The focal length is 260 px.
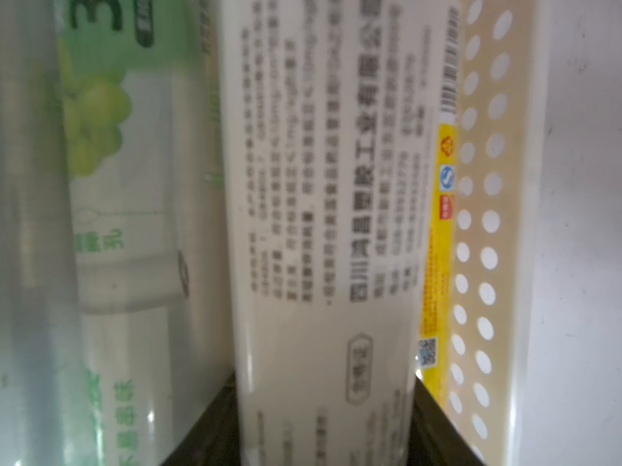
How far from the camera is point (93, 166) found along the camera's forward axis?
70mm

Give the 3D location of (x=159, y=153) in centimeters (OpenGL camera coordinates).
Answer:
(-4.1, 2.0, -7.3)

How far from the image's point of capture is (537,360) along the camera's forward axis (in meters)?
0.198

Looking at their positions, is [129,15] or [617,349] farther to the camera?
[617,349]

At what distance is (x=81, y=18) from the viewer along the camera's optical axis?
6.6 centimetres

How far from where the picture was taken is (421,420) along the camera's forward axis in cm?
6.7

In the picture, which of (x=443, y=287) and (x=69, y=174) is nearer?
(x=69, y=174)

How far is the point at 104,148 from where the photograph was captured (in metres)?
0.070

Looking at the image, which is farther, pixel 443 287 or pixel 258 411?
pixel 443 287

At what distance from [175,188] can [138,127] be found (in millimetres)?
17

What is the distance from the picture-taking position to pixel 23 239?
7.5 centimetres

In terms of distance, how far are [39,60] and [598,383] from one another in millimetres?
383

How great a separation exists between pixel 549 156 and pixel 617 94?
0.236 feet

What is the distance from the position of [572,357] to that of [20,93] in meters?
0.345

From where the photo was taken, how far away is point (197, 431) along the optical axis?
66mm

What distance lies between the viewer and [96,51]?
6.7cm

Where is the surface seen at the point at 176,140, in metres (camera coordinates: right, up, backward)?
(-0.037, 0.024, -0.074)

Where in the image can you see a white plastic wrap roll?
(327, 242)
